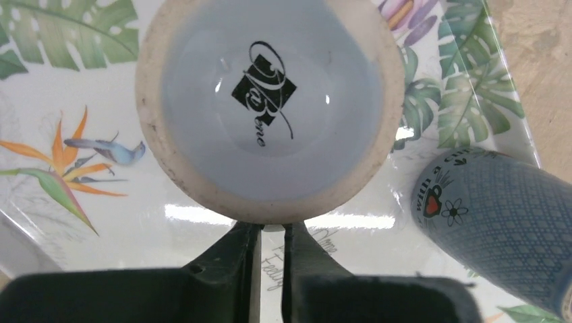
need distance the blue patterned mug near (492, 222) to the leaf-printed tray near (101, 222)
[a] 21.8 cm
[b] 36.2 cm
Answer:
[a]
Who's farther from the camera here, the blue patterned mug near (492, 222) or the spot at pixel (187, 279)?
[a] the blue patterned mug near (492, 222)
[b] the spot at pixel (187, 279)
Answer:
[a]
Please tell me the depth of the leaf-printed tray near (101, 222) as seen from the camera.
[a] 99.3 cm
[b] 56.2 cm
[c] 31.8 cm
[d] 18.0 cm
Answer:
[d]
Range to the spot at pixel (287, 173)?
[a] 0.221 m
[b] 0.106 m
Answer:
[b]
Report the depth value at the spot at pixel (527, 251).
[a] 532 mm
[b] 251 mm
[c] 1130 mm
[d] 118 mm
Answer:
[d]
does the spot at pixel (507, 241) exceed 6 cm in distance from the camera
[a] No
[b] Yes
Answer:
[b]
